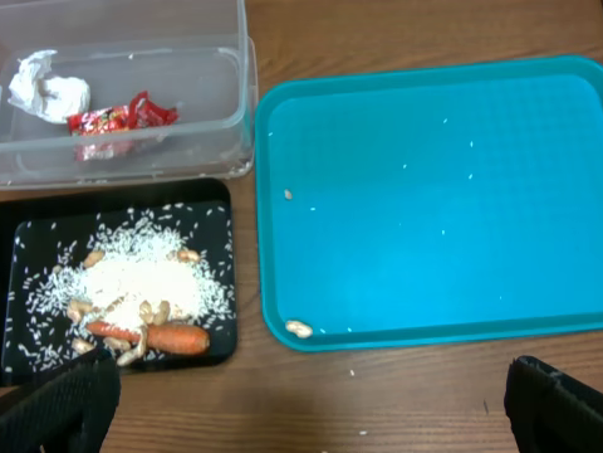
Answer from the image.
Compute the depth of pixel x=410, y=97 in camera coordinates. 18.7 in.
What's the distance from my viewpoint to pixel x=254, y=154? 18.1 in.
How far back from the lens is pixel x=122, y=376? 16.4 in.
